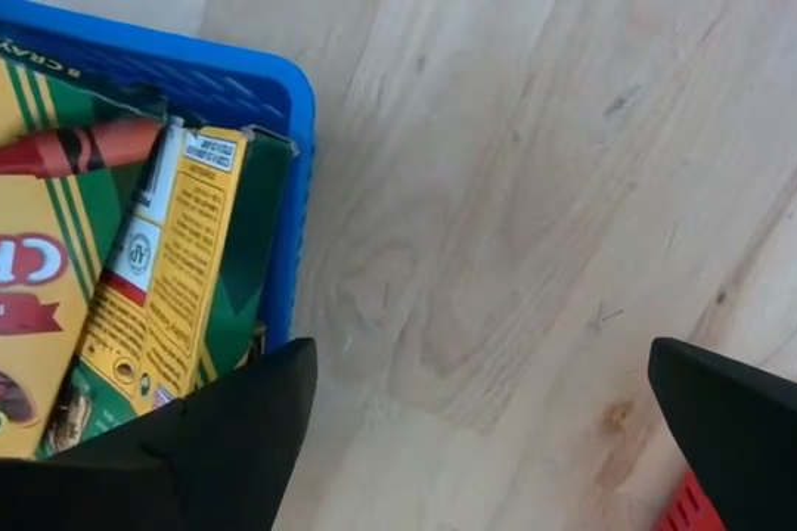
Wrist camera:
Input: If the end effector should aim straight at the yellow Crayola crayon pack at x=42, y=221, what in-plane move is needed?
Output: 0.088 m to the left, 0.033 m up
